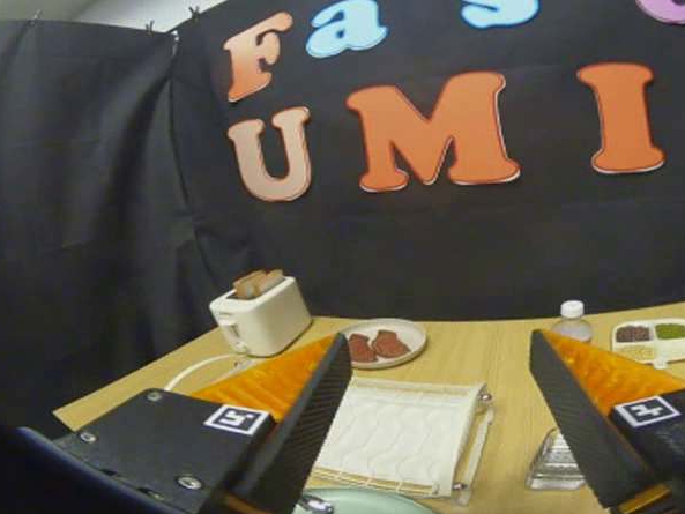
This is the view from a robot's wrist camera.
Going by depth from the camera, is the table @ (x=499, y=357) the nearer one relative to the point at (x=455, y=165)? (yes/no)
Yes
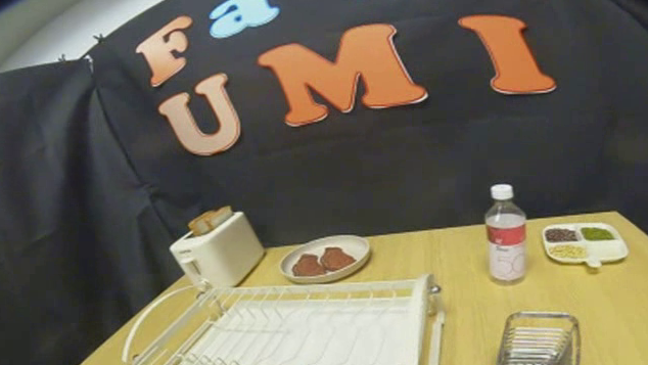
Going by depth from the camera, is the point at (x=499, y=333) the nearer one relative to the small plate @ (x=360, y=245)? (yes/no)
Yes
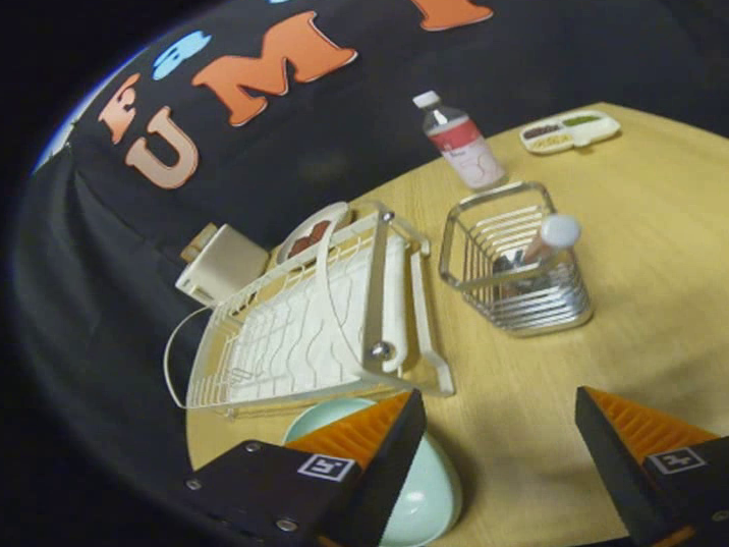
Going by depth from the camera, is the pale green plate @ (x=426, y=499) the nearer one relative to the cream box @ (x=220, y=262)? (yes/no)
Yes
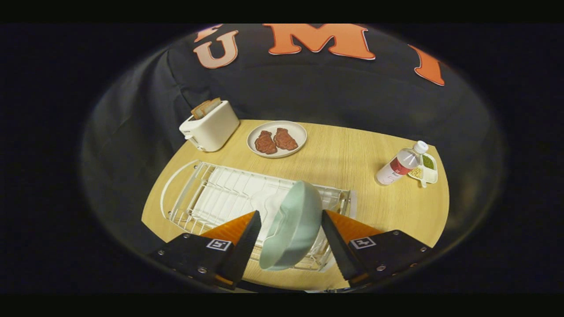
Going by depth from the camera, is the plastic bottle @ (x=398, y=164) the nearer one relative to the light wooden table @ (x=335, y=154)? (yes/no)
Yes
